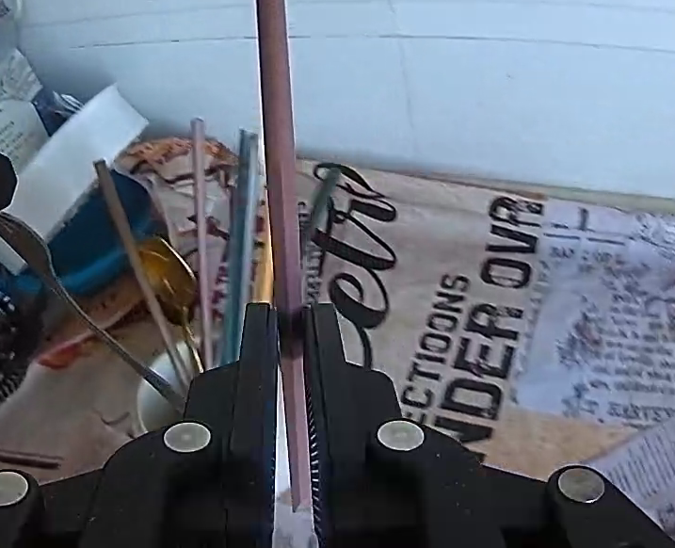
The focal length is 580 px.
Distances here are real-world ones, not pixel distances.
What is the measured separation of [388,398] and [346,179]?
1.232 feet

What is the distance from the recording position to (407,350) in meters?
0.43

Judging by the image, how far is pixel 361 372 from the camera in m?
0.10

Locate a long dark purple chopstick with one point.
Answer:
(272,47)

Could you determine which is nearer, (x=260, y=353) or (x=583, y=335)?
(x=260, y=353)

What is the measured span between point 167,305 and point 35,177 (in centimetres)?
15.0

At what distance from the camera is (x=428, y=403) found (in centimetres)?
39.6

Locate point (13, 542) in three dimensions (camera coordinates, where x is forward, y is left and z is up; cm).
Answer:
(5.7, 3.7, -3.5)

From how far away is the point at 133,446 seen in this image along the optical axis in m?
0.08

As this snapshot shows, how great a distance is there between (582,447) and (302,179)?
0.997 ft

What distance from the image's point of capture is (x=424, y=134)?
0.44 m

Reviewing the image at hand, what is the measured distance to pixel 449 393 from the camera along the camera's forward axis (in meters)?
0.40

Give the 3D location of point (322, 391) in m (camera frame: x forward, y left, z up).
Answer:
(0.095, 0.002, -0.019)

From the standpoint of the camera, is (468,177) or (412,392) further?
(468,177)

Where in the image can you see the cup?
[150,414]

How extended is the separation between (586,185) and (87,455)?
0.44 meters

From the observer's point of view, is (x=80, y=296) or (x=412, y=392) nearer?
(x=412, y=392)

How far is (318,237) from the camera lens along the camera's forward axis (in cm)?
51.5

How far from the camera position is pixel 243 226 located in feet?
0.98
